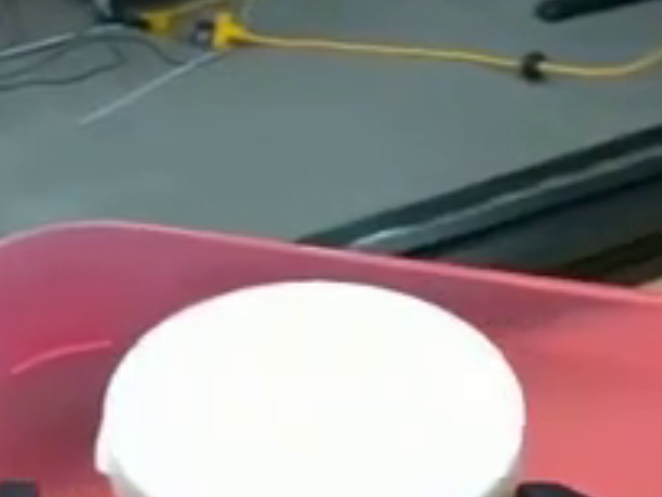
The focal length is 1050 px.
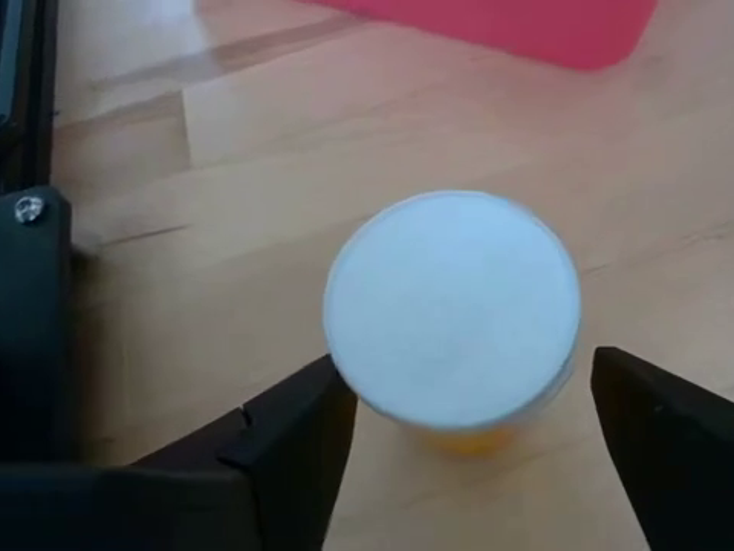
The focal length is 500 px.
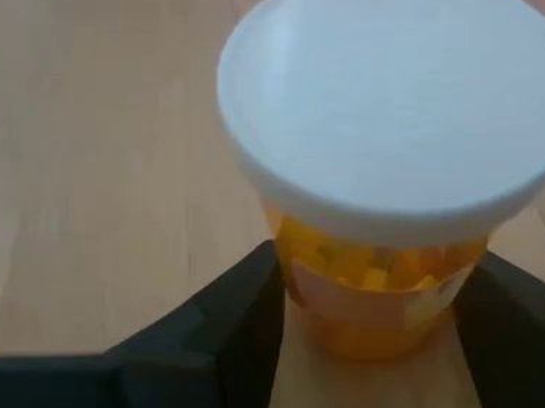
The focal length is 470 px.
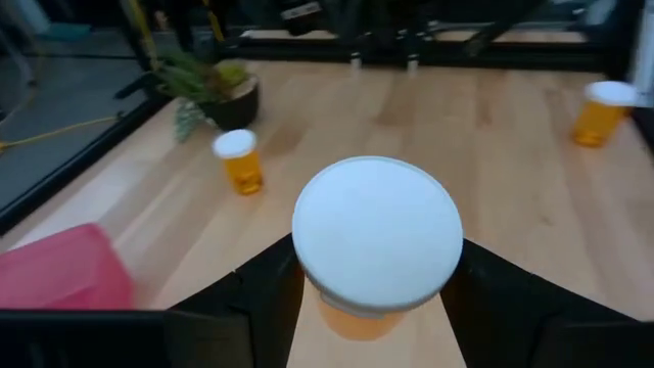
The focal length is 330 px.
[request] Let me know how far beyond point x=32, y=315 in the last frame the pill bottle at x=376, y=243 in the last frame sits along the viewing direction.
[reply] 1.7 inches behind.
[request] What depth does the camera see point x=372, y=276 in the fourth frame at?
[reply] The depth is 3.0 inches.
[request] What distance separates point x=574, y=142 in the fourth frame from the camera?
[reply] 16.0 inches from the camera.
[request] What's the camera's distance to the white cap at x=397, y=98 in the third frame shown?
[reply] The camera is 2.2 inches from the white cap at x=397, y=98 in the third frame shown.
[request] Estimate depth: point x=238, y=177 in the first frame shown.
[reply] About 79.7 inches from the camera.
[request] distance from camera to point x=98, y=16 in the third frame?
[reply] About 7.7 inches.
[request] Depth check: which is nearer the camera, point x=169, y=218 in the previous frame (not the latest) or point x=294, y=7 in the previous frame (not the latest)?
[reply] Point x=294, y=7 in the previous frame (not the latest) is closest.
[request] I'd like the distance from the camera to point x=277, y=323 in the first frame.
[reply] Roughly 4.6 inches.
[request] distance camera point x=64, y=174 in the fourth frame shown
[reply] Around 17.5 inches.
